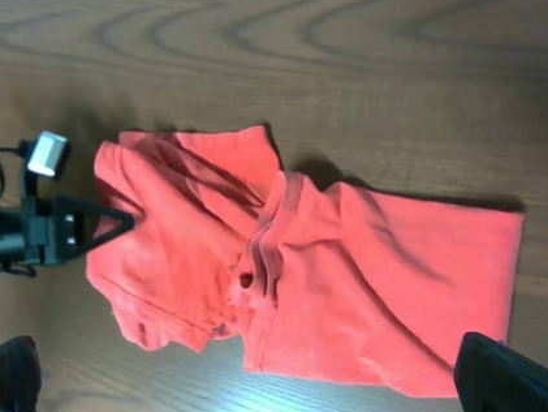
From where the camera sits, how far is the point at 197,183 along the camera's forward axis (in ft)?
1.430

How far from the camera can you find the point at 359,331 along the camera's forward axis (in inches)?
14.32

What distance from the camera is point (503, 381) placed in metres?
0.081

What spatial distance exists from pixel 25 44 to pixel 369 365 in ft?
2.041

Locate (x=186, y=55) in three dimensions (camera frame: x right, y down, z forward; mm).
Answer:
(-107, -183, 510)

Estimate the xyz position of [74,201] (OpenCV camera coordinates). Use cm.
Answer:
(-18.5, -0.4, 37.9)

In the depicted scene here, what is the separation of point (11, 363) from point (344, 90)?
1.359 feet

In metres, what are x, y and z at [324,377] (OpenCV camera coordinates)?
(0.044, 0.152, 0.375)

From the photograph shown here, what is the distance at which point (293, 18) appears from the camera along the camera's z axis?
1.573 feet

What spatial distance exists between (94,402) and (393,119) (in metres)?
0.439

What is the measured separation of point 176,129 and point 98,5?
237 mm

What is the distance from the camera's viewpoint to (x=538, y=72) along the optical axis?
15.73 inches

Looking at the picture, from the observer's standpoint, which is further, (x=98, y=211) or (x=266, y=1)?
(x=266, y=1)

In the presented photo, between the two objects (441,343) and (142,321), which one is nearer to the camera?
(441,343)

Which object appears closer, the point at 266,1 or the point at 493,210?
the point at 493,210

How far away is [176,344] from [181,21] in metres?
0.385

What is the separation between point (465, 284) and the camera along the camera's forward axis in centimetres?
36.1

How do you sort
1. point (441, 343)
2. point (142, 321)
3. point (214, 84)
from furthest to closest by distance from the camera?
point (214, 84) > point (142, 321) > point (441, 343)

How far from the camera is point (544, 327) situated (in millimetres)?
357

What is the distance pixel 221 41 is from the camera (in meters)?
0.500

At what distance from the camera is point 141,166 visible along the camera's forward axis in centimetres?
42.3

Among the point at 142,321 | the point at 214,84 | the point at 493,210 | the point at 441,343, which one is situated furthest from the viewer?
the point at 214,84
